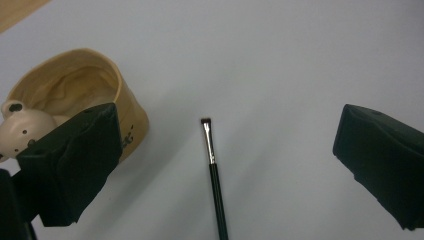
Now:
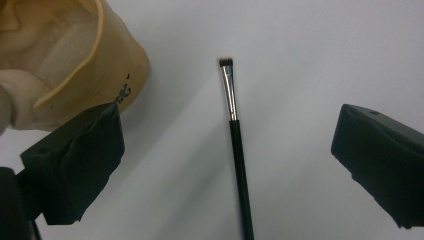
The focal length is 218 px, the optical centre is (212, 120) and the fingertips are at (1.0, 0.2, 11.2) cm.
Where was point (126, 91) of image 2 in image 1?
[129, 138]
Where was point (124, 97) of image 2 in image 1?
[127, 143]
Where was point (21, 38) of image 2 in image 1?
[63, 104]
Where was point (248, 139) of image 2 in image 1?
[225, 179]
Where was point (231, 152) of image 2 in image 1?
[210, 188]
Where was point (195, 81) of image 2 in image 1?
[182, 135]
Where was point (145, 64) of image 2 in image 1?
[145, 121]
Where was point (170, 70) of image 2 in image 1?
[164, 128]
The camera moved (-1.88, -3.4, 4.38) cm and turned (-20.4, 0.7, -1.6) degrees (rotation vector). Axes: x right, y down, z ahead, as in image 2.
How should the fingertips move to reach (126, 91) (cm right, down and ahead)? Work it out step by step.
Same point in image 1: (129, 138)
Lens distortion: small
Corrected for the turn = (129, 138) rotated by (20.4, -0.7, 1.6) degrees = (123, 56)
Parallax in y = 56 − 91 = -35 px
Pixels from centre = 56 − 120 = -64 px
Depth = (focal length × move down − pixels from centre × move ahead) / parallax = (218 × (-3.4) − (-64) × 4.38) / (-35) = (-741.2 − (-280.32)) / (-35) = -460.88 / (-35) = 13.2 cm
Right of the camera = (x − centre x) × depth / focal length = (126 − 212) × 13.2 / 218 = -5.2 cm
Down from the camera = (y − centre y) × depth / focal length = (91 − 120) × 13.2 / 218 = -1.8 cm
From the fingertips = (right, down, depth) − fingertips = (-5.2, -1.8, 13.2) − (1.0, 0.2, 11.2) = (-6.2, -2.0, 2.0) cm
If I closed now, would that point be between the fingertips? no
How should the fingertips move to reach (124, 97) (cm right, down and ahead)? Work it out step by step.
Same point in image 1: (127, 143)
Lens distortion: small
Corrected for the turn = (127, 143) rotated by (20.4, -0.7, 1.6) degrees = (122, 61)
Parallax in y = 61 − 97 = -36 px
Pixels from centre = 61 − 120 = -59 px
Depth = (focal length × move down − pixels from centre × move ahead) / parallax = (218 × (-3.4) − (-59) × 4.38) / (-36) = (-741.2 − (-258.42)) / (-36) = -482.78 / (-36) = 13.4 cm
Right of the camera = (x − centre x) × depth / focal length = (124 − 212) × 13.4 / 218 = -5.4 cm
Down from the camera = (y − centre y) × depth / focal length = (97 − 120) × 13.4 / 218 = -1.4 cm
From the fingertips = (right, down, depth) − fingertips = (-5.4, -1.4, 13.4) − (1.0, 0.2, 11.2) = (-6.4, -1.6, 2.2) cm
If I closed now, would that point be between the fingertips? no
